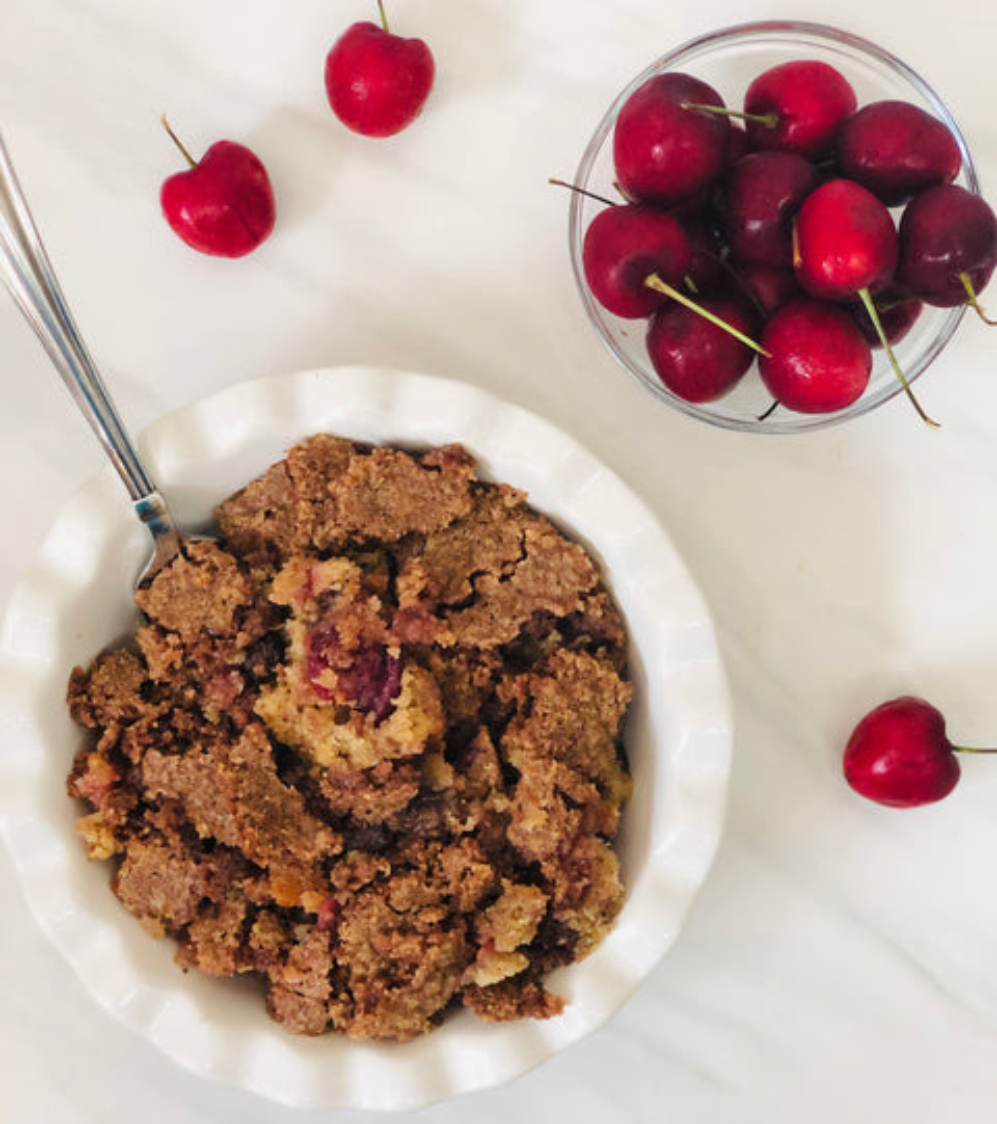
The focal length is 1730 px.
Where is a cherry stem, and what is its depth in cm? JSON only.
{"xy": [892, 356], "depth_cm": 37.0}
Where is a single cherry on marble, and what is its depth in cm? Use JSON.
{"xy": [219, 200], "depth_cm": 39.7}
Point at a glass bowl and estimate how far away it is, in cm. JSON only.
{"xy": [732, 79], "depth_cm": 41.1}
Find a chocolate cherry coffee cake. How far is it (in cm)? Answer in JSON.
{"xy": [368, 746], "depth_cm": 36.7}
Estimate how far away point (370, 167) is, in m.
0.41
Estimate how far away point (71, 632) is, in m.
0.38
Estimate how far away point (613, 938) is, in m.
0.38
